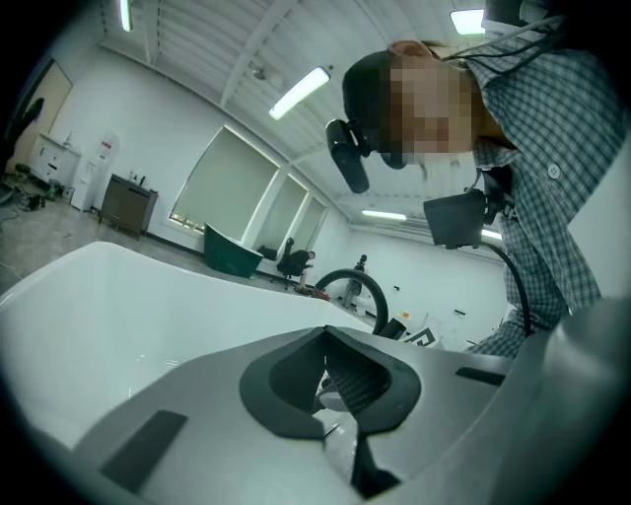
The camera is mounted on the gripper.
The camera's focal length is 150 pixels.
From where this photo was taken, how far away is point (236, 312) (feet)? Approx. 2.4 ft.
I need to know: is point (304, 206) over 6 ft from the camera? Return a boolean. True
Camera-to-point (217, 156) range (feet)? Approx. 8.1 ft.
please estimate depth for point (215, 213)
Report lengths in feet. Approx. 9.2 ft.
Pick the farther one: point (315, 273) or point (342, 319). Point (315, 273).
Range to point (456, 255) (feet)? Approx. 10.2 ft.
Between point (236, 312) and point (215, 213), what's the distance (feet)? Approx. 9.9 ft.
